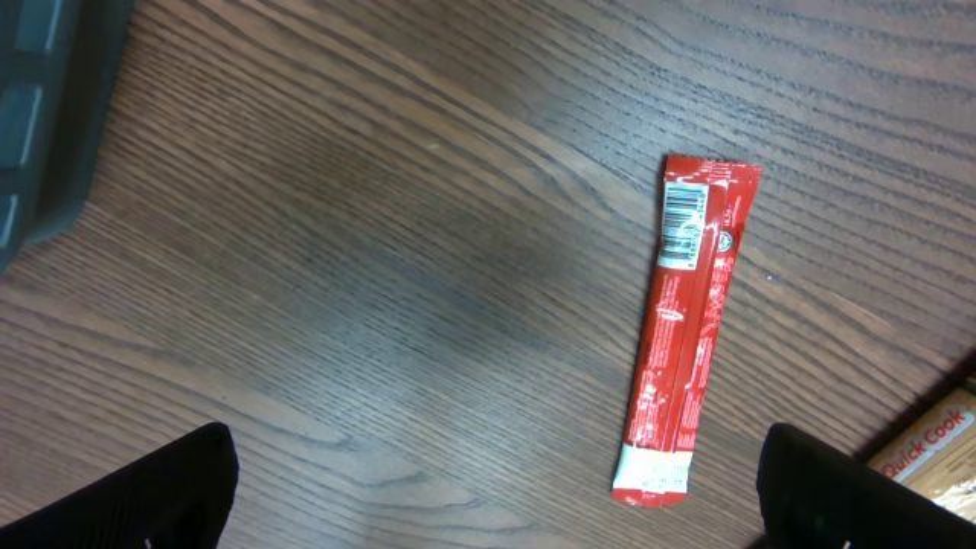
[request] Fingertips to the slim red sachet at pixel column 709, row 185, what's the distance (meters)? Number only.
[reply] 0.142
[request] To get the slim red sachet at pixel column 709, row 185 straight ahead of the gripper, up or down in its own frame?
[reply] up
